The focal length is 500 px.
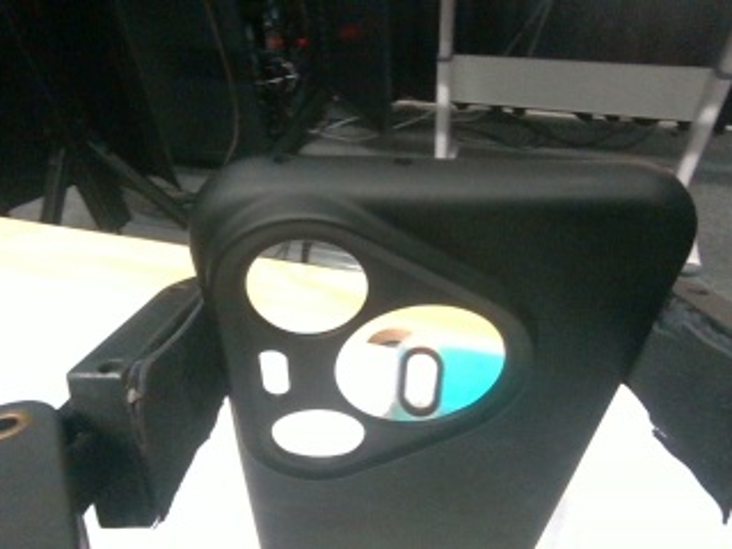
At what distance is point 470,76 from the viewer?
148.1 centimetres

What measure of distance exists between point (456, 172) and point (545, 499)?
2.95 inches

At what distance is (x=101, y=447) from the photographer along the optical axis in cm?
6.9

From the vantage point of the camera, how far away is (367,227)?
7.1 centimetres

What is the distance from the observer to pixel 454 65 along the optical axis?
1.469m

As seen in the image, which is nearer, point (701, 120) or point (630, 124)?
point (701, 120)

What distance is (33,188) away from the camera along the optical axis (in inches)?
54.20

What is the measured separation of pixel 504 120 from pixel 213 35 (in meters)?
1.143

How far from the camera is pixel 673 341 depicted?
0.260 ft

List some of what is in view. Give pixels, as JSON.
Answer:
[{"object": "black phone case", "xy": [442, 353]}]

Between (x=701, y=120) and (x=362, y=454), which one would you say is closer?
(x=362, y=454)

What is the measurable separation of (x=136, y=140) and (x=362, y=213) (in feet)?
5.179

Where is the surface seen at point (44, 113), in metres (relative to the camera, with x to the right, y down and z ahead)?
(-0.848, -0.426, 1.316)

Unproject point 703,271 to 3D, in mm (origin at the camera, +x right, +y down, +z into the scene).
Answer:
(907, -9, 1308)

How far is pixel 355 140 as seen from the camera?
6.224ft

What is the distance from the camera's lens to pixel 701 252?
4.451 feet

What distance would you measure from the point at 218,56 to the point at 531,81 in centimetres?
88.3

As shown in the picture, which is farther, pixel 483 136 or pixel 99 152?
pixel 483 136
